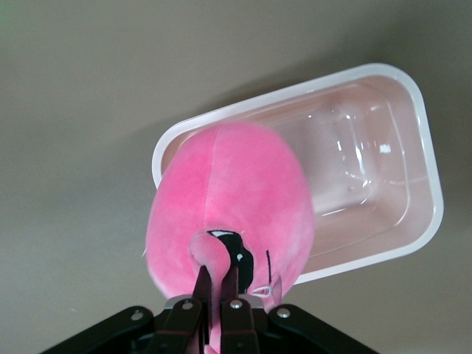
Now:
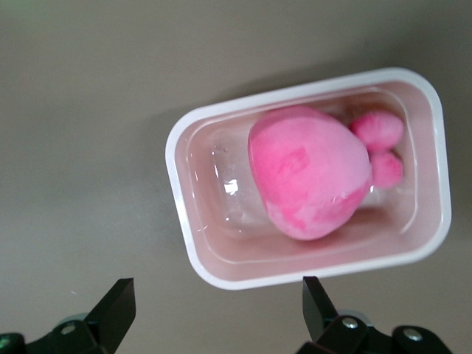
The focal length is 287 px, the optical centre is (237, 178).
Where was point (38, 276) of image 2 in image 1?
[37, 297]
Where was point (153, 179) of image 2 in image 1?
[145, 190]
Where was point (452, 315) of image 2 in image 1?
[452, 301]
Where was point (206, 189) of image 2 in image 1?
hidden
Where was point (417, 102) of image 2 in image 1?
[399, 94]
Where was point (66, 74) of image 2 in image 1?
[49, 92]
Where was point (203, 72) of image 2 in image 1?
[186, 80]
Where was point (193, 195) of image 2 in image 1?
hidden
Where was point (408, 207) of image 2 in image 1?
[399, 199]
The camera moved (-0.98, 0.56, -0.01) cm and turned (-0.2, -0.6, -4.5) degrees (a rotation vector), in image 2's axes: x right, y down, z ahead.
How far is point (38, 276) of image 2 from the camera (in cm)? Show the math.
Same point in image 1: (37, 297)
Lens distortion: small
With the camera's turn undone = (37, 297) rotated by (0.2, 0.6, 4.5) degrees = (33, 279)
Shift in x = 33 - 38 = -5 px, too small to triangulate
Depth by eye ≈ 54.6 cm
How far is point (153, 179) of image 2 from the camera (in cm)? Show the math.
Same point in image 1: (145, 190)
Lens distortion: small
With the camera's turn undone = (145, 190) rotated by (0.2, 0.6, 4.5) degrees = (148, 182)
Shift in x = 148 - 153 = -5 px, too small to triangulate
Depth by eye ≈ 50.4 cm
